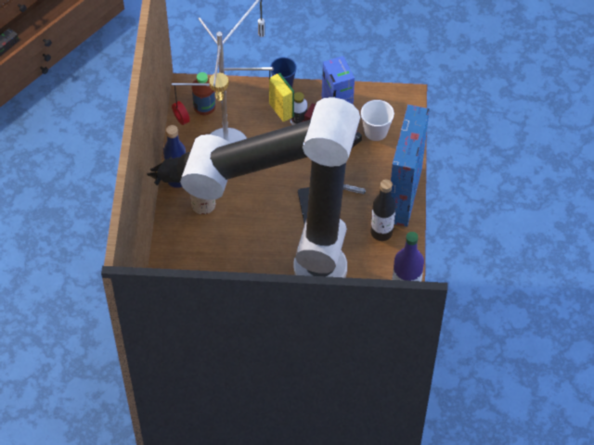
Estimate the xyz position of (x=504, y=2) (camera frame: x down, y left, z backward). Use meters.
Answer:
(-0.841, -0.791, -5.755)

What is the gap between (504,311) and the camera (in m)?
5.022

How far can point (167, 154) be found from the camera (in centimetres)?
406.1

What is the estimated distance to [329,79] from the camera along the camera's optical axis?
4.204 meters

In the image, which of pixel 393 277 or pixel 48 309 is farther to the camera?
pixel 48 309

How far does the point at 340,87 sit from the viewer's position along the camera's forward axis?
13.761 feet

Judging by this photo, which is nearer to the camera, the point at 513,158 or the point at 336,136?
the point at 336,136

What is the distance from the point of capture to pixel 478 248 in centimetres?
515.4

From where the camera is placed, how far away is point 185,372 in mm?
3750

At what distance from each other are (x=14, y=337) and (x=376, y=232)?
4.916ft

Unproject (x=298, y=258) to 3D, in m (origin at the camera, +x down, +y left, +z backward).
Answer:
(0.092, -0.004, -3.895)

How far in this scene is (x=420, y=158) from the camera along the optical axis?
406.4 cm

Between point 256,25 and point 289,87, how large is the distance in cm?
184.0

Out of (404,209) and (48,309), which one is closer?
(404,209)

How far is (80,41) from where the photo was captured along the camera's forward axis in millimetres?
5600

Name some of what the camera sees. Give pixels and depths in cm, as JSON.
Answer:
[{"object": "cup", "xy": [377, 119], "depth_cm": 428.8}, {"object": "bottle", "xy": [203, 95], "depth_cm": 424.1}]

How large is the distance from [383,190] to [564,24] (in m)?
2.062

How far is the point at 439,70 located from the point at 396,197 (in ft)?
5.463
